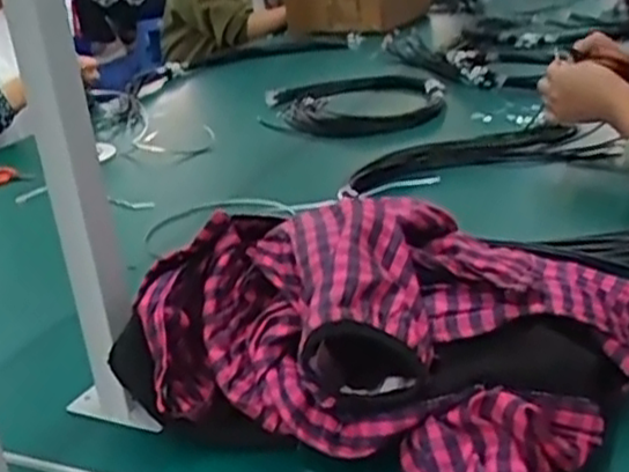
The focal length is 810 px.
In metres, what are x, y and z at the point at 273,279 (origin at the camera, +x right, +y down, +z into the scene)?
(-0.032, 0.034, 0.641)

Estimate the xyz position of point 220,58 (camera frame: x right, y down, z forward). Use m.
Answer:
(-0.256, -0.482, 2.209)

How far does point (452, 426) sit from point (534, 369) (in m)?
0.075

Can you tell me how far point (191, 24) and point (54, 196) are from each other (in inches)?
87.68

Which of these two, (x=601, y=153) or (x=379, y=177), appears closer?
(x=601, y=153)

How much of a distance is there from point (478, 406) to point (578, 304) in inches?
5.35

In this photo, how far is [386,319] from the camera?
1.771 ft

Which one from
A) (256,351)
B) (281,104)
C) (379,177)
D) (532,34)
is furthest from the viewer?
(532,34)

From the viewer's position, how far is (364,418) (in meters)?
0.551

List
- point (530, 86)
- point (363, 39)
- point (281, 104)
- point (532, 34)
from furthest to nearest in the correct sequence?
point (363, 39)
point (532, 34)
point (281, 104)
point (530, 86)

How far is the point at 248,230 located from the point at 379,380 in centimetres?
22.5

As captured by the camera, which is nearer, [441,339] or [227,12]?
[441,339]

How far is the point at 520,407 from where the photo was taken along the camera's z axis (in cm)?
50.5

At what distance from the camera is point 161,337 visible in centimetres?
60.2

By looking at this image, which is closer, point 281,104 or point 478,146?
point 478,146

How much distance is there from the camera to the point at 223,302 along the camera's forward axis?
0.646 metres

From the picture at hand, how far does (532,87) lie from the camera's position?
4.631 ft

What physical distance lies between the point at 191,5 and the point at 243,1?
177mm

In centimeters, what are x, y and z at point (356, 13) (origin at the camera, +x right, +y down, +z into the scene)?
(13.9, -73.1, 266.8)

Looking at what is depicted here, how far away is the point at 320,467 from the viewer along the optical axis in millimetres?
585

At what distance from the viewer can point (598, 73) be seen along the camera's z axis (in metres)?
1.065

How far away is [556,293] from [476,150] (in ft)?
1.737

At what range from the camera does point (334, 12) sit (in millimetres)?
2635
